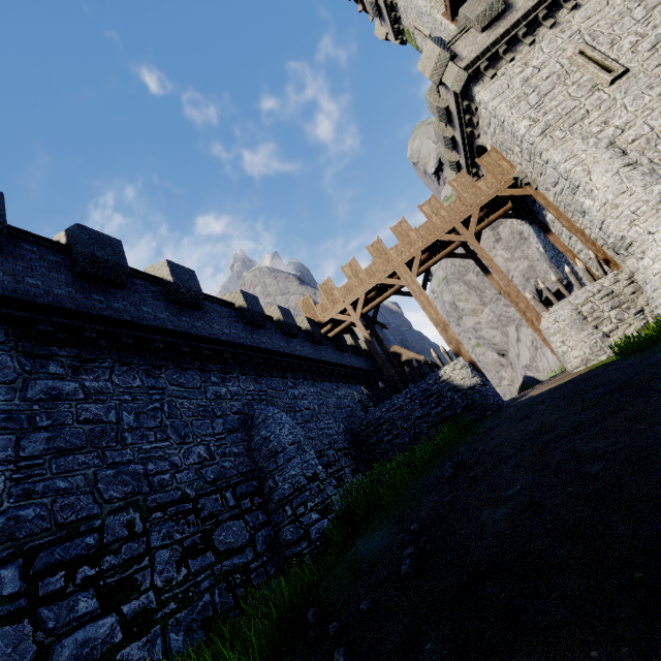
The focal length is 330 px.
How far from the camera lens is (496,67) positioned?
16344 mm

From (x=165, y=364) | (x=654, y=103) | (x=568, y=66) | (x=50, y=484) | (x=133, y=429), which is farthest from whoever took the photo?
(x=568, y=66)

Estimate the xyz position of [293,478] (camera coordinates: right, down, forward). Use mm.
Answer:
(-1227, 4961, 11062)

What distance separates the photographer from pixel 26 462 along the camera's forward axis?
650cm

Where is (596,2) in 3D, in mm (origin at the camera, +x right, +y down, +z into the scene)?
(11863, -14627, 14742)

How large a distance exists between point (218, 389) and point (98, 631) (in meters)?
7.02

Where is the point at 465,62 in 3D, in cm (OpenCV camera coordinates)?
(678, -1348, 1662)

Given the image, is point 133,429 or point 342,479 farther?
point 342,479

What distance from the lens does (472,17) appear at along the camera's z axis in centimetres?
1630

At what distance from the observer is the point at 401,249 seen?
66.5 ft

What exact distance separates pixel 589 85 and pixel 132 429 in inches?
856

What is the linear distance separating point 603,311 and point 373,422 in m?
12.0

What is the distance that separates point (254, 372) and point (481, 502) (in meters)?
10.7

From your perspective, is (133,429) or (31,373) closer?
(31,373)

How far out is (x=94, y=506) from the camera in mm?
6973

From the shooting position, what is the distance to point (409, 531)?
6684mm

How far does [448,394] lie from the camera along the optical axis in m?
16.8

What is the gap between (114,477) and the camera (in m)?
7.61

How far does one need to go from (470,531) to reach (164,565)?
663 cm

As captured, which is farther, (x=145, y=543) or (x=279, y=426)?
(x=279, y=426)

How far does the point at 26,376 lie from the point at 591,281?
2099 centimetres

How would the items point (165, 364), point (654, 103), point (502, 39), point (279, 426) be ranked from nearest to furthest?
point (165, 364) < point (279, 426) < point (654, 103) < point (502, 39)

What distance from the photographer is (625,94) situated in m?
13.6
